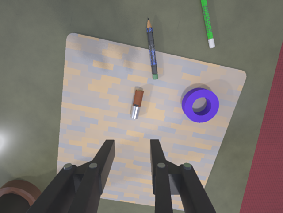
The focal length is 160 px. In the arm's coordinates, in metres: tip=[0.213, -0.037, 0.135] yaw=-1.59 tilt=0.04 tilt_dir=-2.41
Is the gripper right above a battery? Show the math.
Battery: pixel (136, 103)
Spot straight below the gripper: (135, 105)
Offset right in the image ~ 0.002 m
Offset up in the image ~ 0.001 m
Image right, in the arm's axes = (cos(yaw), sin(yaw)) = (cos(-1.59), sin(-1.59)) = (-0.019, -1.000)
Image up, in the arm's axes = (-sin(yaw), cos(yaw)) = (1.000, -0.019)
Move = offset right * image right + offset up * image up = 0.002 * (-0.019, -1.000) + 0.001 * (1.000, -0.019) = (0.001, -0.002) m
New position = tip + move = (0.213, -0.037) + (0.001, -0.002) = (0.214, -0.039) m
Length of the move = sqrt(0.001**2 + (-0.002)**2) = 0.002 m
Lined up (within 0.02 m)? 0.002 < 0.02, so yes
